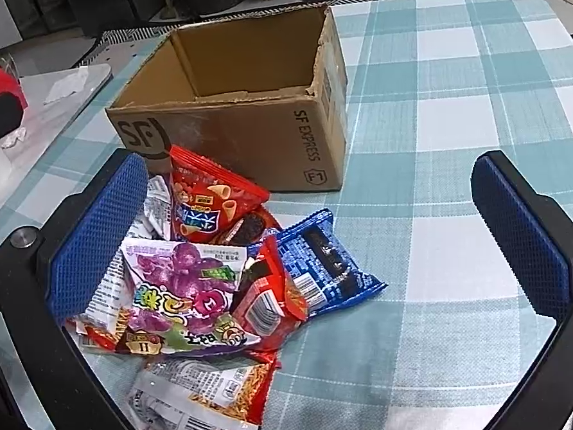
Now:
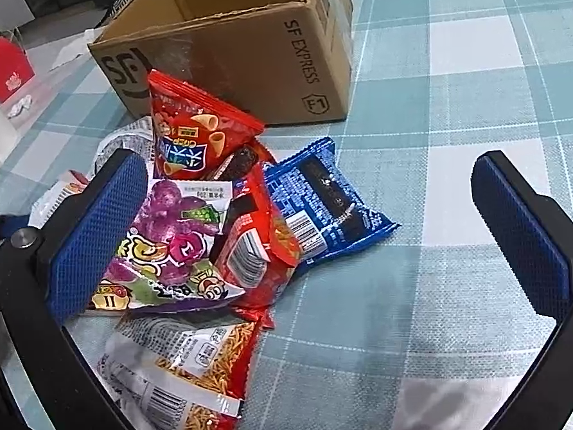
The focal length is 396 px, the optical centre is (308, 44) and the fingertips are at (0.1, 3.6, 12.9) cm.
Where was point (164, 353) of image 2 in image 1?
[196, 389]
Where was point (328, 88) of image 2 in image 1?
[327, 165]
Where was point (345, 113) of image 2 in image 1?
[340, 184]
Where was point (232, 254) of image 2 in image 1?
[251, 309]
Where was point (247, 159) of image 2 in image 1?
[255, 224]
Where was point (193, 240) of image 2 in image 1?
[215, 296]
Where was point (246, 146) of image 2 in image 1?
[254, 213]
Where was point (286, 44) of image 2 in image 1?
[293, 128]
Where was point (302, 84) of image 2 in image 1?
[304, 161]
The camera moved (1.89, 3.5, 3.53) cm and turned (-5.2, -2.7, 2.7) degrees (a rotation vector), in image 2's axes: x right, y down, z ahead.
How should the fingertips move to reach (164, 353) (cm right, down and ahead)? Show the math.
In image 1: (196, 389)
Lens distortion: too large to triangulate
Estimated depth ≈ 12.3 cm
Right of the camera ≈ -6.2 cm
Down from the camera ≈ 13.4 cm
Offset = (right, down, depth) − fingertips = (-6.2, 13.4, 12.3) − (0.1, 3.6, 12.9) = (-6.3, 9.8, -0.6) cm
Would closing now pinch that exact spot? no
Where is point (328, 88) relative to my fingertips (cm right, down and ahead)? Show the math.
In image 1: (327, 165)
Lens distortion: too large to triangulate
Estimated depth ≈ 26.9 cm
Right of the camera = (x − centre x) × depth / focal length = (328 − 308) × 26.9 / 396 = 1.4 cm
Down from the camera = (y − centre y) × depth / focal length = (88 − 44) × 26.9 / 396 = 3.0 cm
Offset = (right, down, depth) − fingertips = (1.4, 3.0, 26.9) − (0.1, 3.6, 12.9) = (1.3, -0.6, 14.0) cm
Would closing now pinch that exact spot? no
